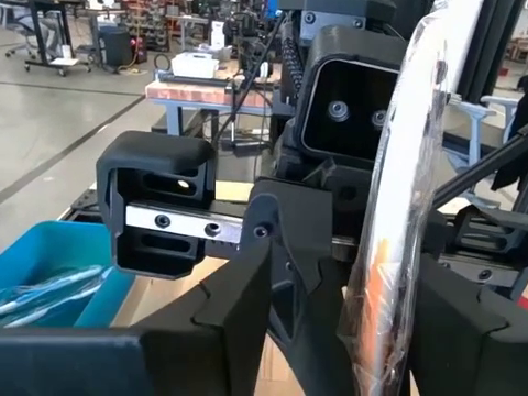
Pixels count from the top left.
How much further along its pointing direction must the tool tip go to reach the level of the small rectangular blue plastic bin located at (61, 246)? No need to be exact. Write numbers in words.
Twenty-nine centimetres.

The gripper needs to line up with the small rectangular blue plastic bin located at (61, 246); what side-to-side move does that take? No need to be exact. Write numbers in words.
Left by thirty centimetres.

